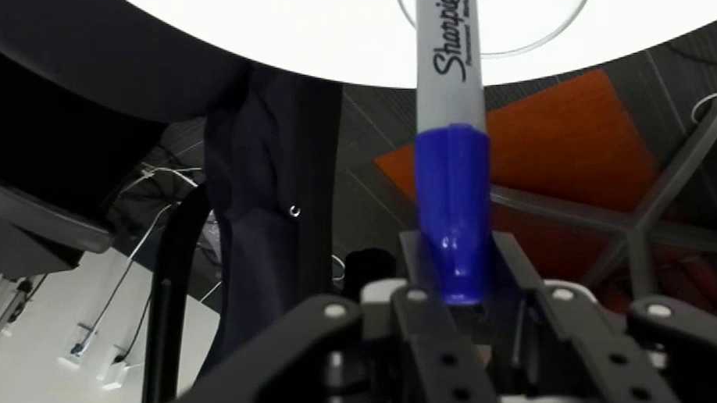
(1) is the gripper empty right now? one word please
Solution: no
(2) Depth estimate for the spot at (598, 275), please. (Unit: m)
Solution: 1.61
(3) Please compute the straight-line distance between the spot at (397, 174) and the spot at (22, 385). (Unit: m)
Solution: 1.14
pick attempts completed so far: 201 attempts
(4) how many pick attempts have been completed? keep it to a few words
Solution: 201 attempts
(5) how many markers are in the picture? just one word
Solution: one
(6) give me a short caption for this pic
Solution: gripper holding a blue sharpie marker
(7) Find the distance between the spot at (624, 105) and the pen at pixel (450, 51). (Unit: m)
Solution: 1.24
